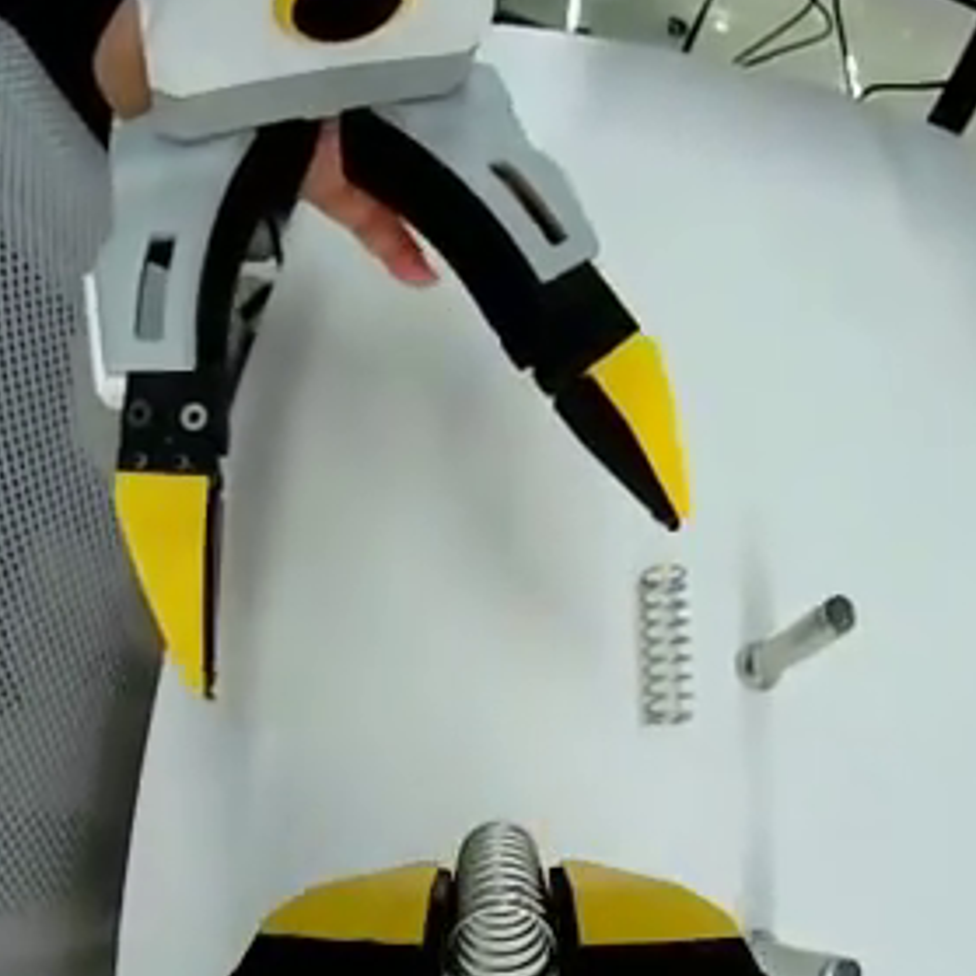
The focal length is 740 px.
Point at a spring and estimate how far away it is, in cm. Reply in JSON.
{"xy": [666, 613], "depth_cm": 24.3}
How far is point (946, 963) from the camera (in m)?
0.20
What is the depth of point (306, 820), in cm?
21.3
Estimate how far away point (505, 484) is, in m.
0.26
